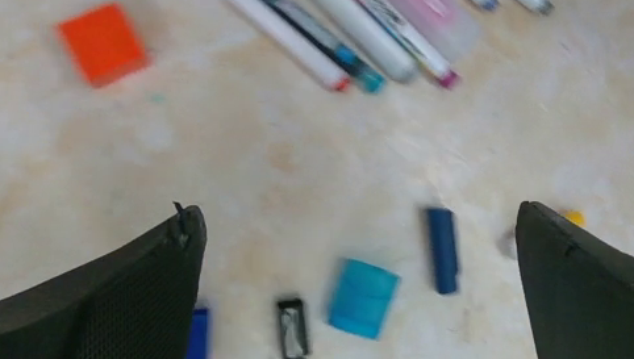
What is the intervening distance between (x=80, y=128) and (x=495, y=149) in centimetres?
19.1

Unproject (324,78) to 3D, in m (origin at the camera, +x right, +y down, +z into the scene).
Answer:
(0.004, -0.046, 0.256)

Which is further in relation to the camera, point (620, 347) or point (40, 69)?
point (40, 69)

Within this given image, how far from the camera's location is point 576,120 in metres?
0.285

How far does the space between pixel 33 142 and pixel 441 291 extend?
0.190 metres

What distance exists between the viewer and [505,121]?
279 millimetres

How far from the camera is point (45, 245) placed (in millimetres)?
246

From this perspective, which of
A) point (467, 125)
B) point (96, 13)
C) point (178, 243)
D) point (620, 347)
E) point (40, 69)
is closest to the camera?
point (620, 347)

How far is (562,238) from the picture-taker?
4.50 inches

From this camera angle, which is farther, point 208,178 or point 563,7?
point 563,7

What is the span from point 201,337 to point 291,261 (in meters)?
0.049

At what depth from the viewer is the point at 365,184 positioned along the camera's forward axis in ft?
0.879

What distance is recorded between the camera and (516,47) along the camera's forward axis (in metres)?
0.278

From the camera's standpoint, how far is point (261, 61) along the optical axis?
25.8 cm

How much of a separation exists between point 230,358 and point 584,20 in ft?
0.797

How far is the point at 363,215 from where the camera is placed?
268 millimetres

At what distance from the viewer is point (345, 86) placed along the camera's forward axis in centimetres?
25.8

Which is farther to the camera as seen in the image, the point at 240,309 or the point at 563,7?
the point at 563,7

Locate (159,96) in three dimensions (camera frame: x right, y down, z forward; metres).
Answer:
(-0.068, -0.036, 0.251)

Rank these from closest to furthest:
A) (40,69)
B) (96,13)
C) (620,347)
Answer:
(620,347) < (96,13) < (40,69)

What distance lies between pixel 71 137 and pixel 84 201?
28 millimetres

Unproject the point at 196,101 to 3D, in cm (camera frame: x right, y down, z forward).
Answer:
(-5.2, -3.4, 25.4)
